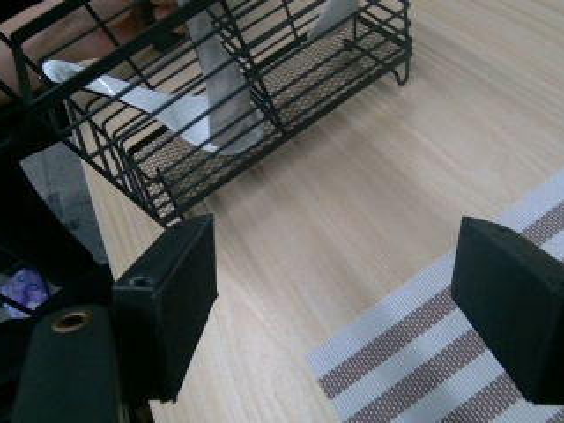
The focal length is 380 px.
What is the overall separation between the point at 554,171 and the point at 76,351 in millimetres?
240

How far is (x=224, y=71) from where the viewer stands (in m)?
0.197

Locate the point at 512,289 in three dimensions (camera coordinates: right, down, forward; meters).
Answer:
(0.047, 0.016, 0.076)

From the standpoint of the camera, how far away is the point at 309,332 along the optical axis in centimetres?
20.8

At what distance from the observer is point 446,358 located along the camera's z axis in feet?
0.589

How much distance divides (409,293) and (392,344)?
0.028 meters

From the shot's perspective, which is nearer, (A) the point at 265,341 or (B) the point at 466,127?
(A) the point at 265,341

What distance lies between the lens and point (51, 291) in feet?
3.706

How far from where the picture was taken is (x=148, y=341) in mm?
69

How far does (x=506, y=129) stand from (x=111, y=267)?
0.279m

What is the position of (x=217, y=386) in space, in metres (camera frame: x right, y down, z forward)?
(-0.035, 0.095, 0.209)

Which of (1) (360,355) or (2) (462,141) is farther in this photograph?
(2) (462,141)

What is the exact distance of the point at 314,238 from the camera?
23.6 centimetres

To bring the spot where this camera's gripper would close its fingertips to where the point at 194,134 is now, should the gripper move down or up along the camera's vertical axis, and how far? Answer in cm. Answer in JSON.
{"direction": "up", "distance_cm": 5.3}

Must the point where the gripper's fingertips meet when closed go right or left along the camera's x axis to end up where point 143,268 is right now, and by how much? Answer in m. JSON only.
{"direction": "left", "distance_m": 0.040}

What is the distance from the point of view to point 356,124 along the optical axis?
272 mm

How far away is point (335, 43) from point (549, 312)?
30.1cm

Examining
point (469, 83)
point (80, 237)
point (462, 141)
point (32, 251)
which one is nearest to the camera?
point (462, 141)

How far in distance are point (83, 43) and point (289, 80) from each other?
20.3 cm

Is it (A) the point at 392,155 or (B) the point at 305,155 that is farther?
(B) the point at 305,155

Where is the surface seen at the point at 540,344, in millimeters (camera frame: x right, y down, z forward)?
(47, 24, 68)

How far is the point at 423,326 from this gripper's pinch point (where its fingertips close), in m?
0.110

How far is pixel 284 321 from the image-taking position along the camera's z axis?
0.707 feet

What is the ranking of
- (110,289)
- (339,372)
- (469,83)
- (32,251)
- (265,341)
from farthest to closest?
(32,251) → (110,289) → (469,83) → (265,341) → (339,372)

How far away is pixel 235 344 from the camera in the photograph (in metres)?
0.218

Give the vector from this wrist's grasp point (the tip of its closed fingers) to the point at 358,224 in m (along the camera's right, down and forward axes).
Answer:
(0.033, 0.002, 0.119)

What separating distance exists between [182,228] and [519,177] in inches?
7.88
